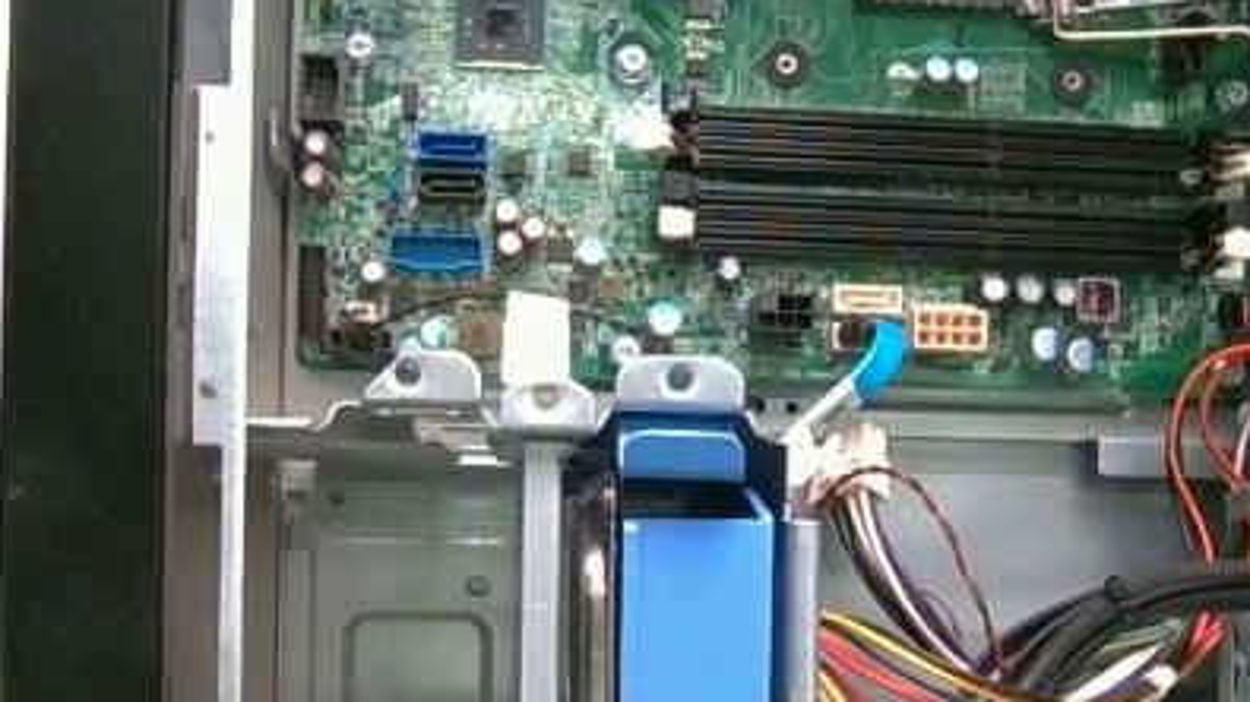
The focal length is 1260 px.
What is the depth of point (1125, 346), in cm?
32.5
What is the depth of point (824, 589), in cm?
32.2
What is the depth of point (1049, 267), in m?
0.319
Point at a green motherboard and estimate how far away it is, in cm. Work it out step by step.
Location: (672, 49)
Endpoints: (302, 55), (1248, 55)
Apparent size = 1248 - 302 = 946 px
Actual size ≈ 24.2 cm
Distance = focal length * actual size / apparent size = 1260 * 24.2 / 946 = 32.2 cm
